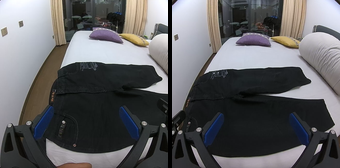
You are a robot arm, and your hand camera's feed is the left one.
**Question:** What is the depth value of the white bed seen at (95, 51)?
**Answer:** Approximately 27.3 inches.

**Question:** Check whether the distance from the camera to the spot at pixel (106, 61) exceeds 30 inches. Write 1 for yes and 0 for no.
**Answer:** 0

**Question:** I want to know how far the spot at pixel (88, 100) is from the white bed seen at (95, 51).
**Answer:** Approximately 20.7 inches.

**Question:** For the log: distance between the spot at pixel (118, 30) and the spot at pixel (143, 116)?
**Answer:** Approximately 114.0 inches.

**Question:** distance the spot at pixel (106, 61) and the spot at pixel (104, 90)
**Answer:** Approximately 11.8 inches.

**Question:** Check which of the spot at pixel (118, 30) and the spot at pixel (143, 116) is farther from the camera.
**Answer:** The spot at pixel (118, 30).

